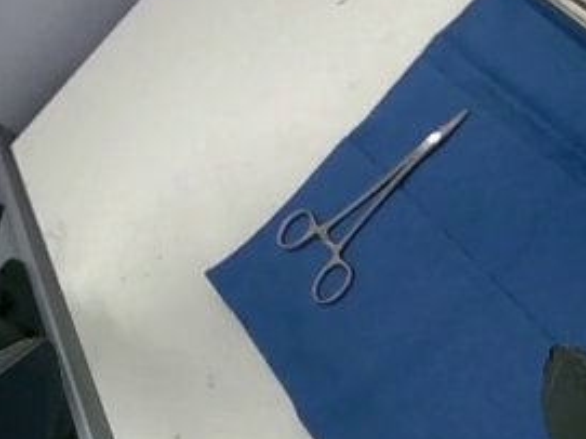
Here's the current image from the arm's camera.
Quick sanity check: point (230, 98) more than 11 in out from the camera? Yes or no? yes
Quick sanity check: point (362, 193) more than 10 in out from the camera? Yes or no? yes
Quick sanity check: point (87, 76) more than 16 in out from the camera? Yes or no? yes
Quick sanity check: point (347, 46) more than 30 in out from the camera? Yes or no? no
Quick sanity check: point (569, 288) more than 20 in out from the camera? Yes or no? no
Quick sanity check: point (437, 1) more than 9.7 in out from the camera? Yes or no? yes
